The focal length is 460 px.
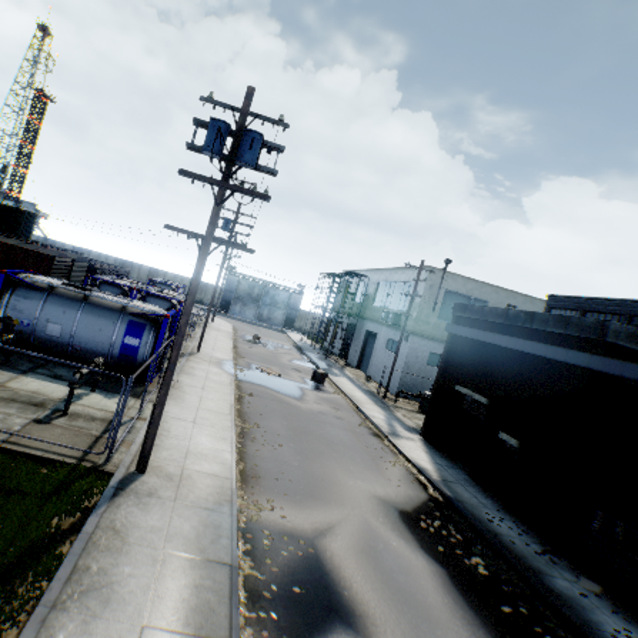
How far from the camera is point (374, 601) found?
9.77 m

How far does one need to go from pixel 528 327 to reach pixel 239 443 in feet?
39.0

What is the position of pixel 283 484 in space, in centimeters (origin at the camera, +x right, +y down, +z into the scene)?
(-111, 484, 1383)

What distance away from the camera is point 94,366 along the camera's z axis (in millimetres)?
14481

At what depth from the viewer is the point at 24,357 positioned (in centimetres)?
1704

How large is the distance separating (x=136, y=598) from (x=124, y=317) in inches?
511

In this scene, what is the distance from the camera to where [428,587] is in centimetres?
1099

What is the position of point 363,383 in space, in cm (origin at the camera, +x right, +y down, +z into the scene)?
(335, 499, 3723)

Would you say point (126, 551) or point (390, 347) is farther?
point (390, 347)

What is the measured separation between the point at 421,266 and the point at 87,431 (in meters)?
24.7

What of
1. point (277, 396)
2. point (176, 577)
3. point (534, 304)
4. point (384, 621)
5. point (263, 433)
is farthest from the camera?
point (534, 304)

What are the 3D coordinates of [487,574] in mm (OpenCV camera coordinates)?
(4177, 6405, 12561)

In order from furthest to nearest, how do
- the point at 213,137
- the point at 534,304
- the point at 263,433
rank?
the point at 534,304
the point at 263,433
the point at 213,137

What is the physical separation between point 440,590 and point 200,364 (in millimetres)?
17665

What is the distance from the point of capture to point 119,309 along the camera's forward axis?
18.4m

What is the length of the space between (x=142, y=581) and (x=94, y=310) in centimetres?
1300

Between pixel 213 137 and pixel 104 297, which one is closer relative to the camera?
pixel 213 137

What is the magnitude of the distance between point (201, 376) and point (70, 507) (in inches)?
558

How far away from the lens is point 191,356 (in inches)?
1072

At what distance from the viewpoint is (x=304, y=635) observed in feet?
26.7

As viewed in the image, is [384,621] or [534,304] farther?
[534,304]

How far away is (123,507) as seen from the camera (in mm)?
9556

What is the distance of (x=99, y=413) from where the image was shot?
553 inches
